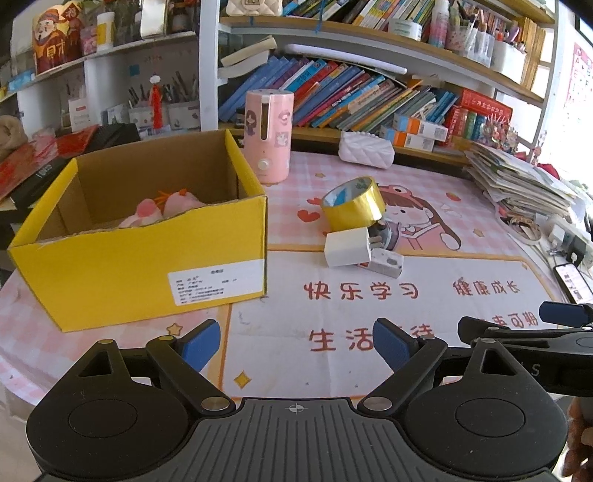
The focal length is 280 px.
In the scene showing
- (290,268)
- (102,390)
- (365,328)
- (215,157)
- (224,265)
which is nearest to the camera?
(102,390)

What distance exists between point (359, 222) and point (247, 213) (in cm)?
17.2

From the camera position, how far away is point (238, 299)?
27.5 centimetres

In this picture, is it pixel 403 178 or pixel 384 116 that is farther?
pixel 384 116

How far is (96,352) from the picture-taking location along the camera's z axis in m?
0.074

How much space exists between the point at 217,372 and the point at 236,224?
5.02 inches

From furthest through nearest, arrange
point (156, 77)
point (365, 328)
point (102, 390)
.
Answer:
point (156, 77)
point (365, 328)
point (102, 390)

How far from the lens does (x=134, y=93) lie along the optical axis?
26.56 inches

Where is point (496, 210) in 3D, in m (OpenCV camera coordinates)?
(0.468, -0.108, 0.523)

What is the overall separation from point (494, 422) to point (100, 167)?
0.454 metres

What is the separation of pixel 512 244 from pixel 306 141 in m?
0.532

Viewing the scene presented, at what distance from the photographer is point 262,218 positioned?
0.224 m

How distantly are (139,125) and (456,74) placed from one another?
1.045 meters

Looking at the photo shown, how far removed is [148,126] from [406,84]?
76.9 centimetres

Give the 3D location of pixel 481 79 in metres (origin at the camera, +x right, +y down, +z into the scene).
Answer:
(0.558, -0.534, 0.571)

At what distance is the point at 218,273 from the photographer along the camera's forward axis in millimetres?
243

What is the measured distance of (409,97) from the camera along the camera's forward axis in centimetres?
61.0

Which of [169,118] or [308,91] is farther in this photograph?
[169,118]

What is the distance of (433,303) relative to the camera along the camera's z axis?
0.981 feet

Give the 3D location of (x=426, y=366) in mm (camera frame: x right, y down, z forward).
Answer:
(40, 34, 75)

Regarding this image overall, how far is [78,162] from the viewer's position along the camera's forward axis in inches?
11.28

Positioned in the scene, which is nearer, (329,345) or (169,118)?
(329,345)

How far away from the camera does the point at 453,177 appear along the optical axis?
647 mm
